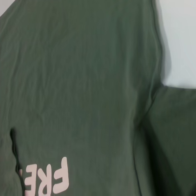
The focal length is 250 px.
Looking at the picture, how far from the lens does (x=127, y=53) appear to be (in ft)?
1.085

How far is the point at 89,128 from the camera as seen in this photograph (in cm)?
34.3

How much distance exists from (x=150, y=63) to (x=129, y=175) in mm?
131

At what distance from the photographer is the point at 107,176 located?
0.294m

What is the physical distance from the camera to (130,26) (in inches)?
13.56

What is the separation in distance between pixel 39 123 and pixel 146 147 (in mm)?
235

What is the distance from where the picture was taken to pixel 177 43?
0.282 metres

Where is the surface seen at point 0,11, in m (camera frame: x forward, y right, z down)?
(0.762, -0.291, -0.260)

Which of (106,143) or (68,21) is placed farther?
(68,21)

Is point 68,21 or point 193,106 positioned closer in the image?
point 193,106

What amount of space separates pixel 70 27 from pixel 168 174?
12.51 inches

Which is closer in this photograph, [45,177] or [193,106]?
[193,106]

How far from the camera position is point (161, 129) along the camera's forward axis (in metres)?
0.260

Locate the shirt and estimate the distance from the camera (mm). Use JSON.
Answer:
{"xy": [76, 81], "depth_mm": 394}

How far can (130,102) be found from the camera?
29.5 cm

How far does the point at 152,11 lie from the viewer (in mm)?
323

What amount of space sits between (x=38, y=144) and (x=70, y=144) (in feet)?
0.268

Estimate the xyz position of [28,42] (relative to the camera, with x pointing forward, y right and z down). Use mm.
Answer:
(558, -153, -123)
